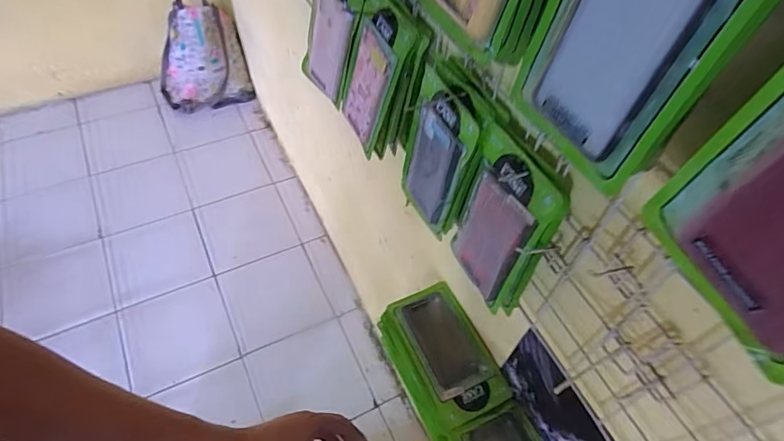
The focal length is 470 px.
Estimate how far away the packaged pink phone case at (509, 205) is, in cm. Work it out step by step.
Edge pixels: (488, 121), (509, 312)
Actual size ≈ 20.9 cm
Apparent size = √((509 − 488)² + (312 − 121)²) = 192 px
Depth = focal length × actual size ÷ apparent size = 470 × 20.9 ÷ 192 = 51.2 cm
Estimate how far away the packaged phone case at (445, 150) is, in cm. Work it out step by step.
Edge pixels: (459, 81), (425, 223)
Actual size ≈ 18.1 cm
Apparent size = √((459 − 425)² + (223 − 81)²) = 146 px
Depth = focal length × actual size ÷ apparent size = 470 × 18.1 ÷ 146 = 58.3 cm
